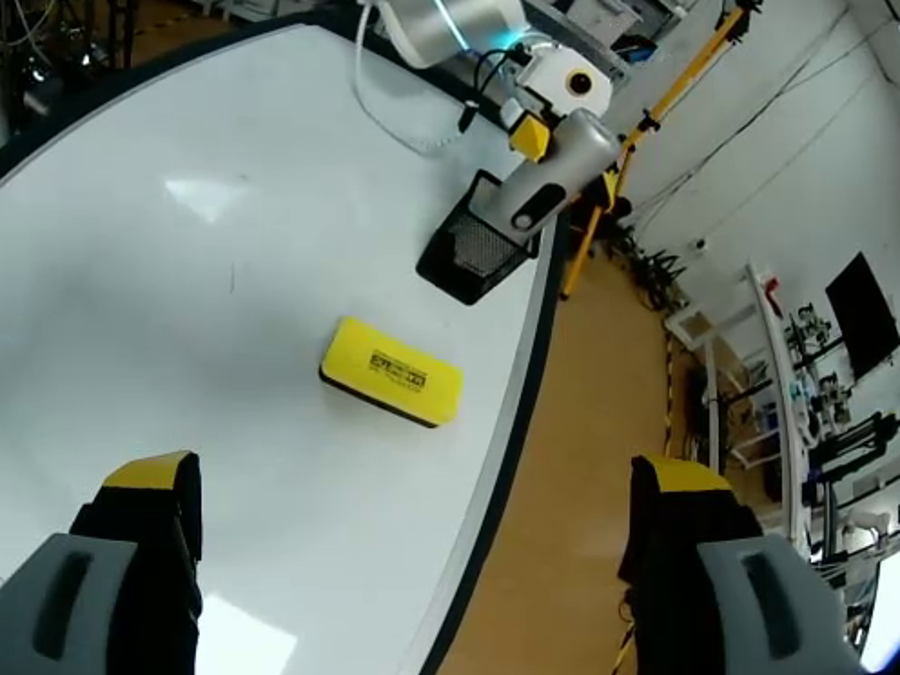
Compute the real length of the yellow rectangular whiteboard eraser at 372,367. (in m)
approximately 0.11 m
Depth to the yellow rectangular whiteboard eraser at 372,367, please. (in m)
approximately 0.28 m
